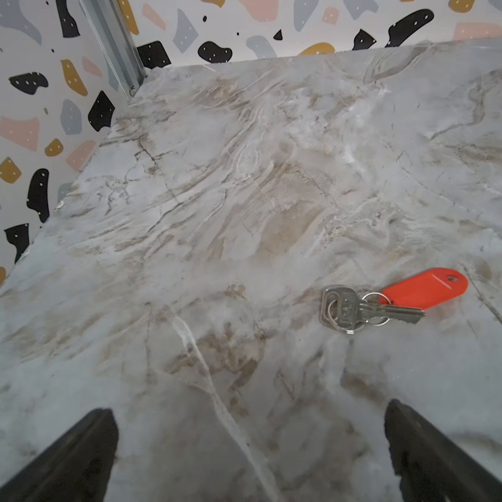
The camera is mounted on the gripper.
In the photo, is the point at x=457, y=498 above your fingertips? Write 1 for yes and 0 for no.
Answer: 0.
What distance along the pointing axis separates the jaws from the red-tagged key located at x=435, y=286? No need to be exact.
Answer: In the pointing direction, the distance still to close between the jaws and the red-tagged key located at x=435, y=286 is 7 centimetres.
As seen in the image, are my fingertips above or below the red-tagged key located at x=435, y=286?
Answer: In the image, the fingertips are below the red-tagged key located at x=435, y=286.
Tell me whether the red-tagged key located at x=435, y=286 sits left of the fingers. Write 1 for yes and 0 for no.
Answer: 0
